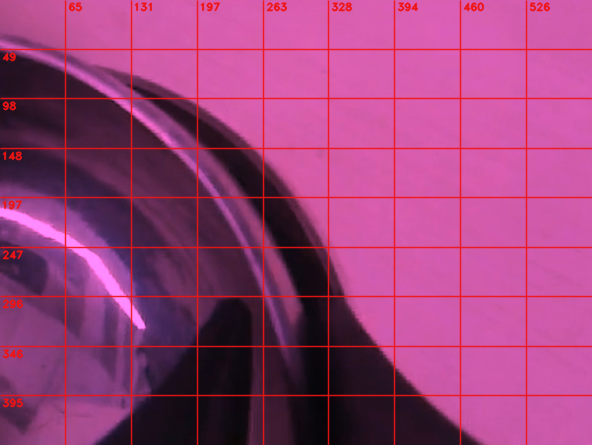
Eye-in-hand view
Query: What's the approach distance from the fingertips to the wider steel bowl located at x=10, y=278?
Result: 27 millimeters
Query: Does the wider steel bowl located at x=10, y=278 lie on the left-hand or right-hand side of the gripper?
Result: left
